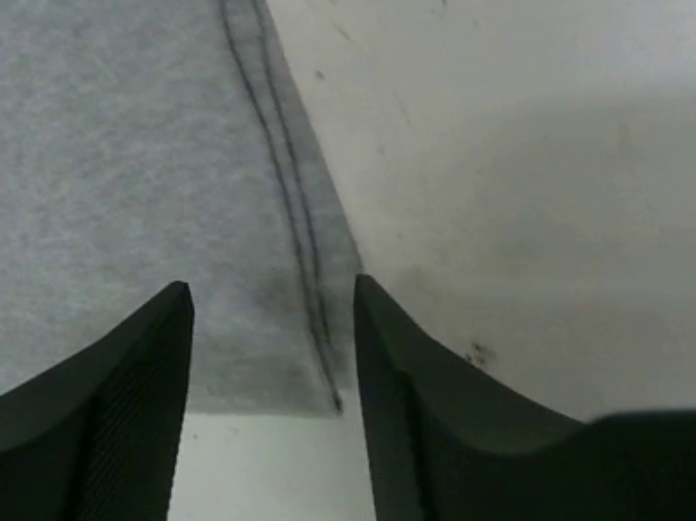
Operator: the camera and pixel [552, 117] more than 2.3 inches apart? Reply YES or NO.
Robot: YES.
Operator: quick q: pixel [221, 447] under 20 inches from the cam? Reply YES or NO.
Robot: YES.
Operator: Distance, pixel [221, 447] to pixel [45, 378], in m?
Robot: roughly 0.131 metres
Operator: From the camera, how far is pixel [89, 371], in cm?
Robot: Its depth is about 9.4 centimetres.
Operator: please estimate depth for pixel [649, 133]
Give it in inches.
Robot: Somewhere near 5.1 inches.
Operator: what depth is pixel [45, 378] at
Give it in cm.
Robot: It's about 9.3 centimetres away.
